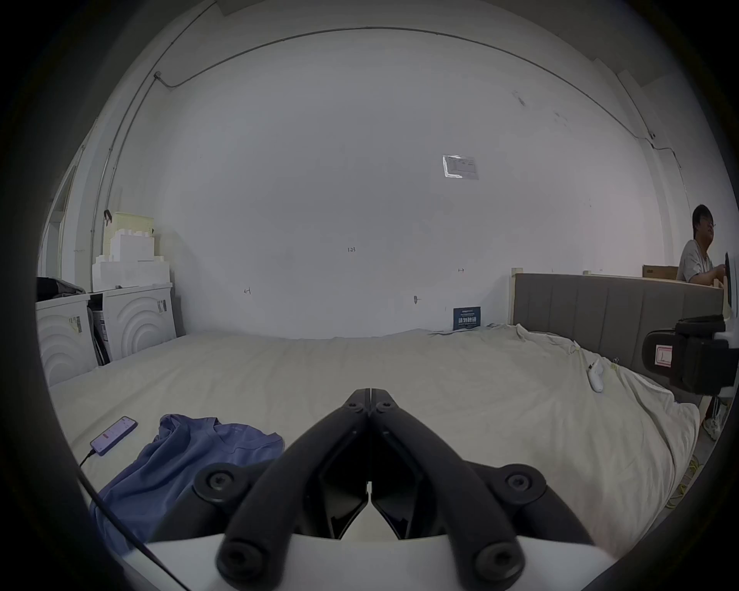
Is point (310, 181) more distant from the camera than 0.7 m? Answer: Yes
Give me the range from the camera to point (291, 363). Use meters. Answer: 0.747 m, roughly.
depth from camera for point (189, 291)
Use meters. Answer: Somewhere near 1.175 m.
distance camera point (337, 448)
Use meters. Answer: 0.065 m.
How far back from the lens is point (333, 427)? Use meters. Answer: It's roughly 0.075 m from the lens.
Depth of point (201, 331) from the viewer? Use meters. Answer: Close to 1.137 m.
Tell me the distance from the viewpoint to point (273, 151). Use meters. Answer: Roughly 1.078 m.
